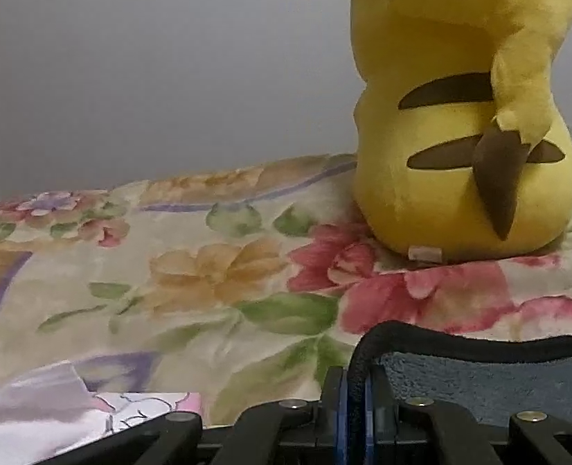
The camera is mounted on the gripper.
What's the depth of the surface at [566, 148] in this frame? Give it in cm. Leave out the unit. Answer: 44.9
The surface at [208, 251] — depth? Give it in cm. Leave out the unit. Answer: 56.3
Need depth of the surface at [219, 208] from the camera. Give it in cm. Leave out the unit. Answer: 66.1
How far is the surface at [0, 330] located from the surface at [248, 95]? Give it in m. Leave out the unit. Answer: 1.117
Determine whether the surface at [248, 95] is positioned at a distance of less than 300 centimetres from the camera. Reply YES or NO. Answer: YES
